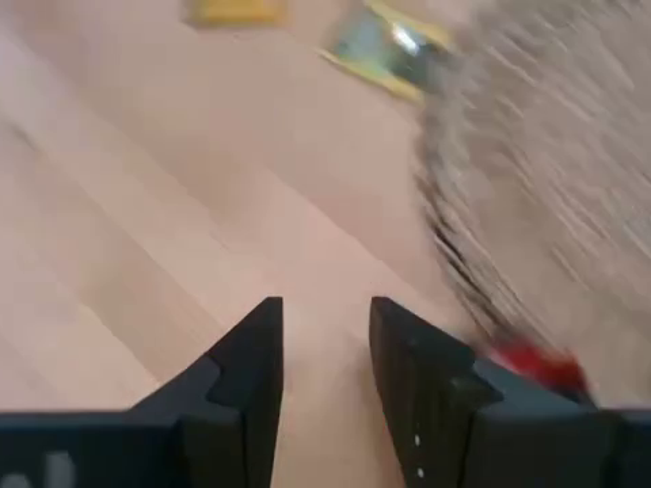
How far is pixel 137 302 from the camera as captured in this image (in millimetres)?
259

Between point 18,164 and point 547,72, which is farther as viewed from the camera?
point 547,72

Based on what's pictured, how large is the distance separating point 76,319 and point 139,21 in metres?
0.234

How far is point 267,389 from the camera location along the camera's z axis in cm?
7.1

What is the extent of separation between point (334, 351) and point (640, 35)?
1.058 feet

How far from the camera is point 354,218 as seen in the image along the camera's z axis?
28.4 cm

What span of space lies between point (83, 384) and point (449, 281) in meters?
0.224

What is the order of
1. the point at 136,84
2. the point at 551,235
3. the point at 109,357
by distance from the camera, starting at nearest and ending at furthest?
the point at 109,357
the point at 551,235
the point at 136,84

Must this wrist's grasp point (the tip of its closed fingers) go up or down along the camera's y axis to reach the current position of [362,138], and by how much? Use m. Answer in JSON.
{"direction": "up", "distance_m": 0.091}

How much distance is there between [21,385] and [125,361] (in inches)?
2.41

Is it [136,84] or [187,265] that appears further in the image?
[136,84]

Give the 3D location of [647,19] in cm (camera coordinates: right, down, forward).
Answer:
(23.9, -16.7, 34.3)

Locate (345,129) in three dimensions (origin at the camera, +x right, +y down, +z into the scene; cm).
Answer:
(1.3, -7.9, 30.6)

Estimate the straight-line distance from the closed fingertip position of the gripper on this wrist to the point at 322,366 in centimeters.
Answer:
15.2

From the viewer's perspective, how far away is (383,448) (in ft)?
0.784

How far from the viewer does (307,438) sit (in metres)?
0.239

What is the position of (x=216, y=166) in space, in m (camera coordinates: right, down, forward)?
(-0.074, -0.053, 0.292)

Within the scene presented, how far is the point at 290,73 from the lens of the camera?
0.320 meters

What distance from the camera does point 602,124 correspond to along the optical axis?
0.311 metres

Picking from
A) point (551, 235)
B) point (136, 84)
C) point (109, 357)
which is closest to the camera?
point (109, 357)

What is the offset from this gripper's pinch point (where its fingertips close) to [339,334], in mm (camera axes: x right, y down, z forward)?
(6, 34, 149)

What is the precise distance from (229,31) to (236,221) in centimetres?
15.8

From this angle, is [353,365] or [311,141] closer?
[353,365]

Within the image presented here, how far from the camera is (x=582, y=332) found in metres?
0.263

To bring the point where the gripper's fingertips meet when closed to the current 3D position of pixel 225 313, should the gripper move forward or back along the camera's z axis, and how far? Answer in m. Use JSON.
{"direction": "forward", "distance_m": 0.150}

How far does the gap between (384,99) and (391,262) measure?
121 millimetres

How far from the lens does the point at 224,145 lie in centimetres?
29.8
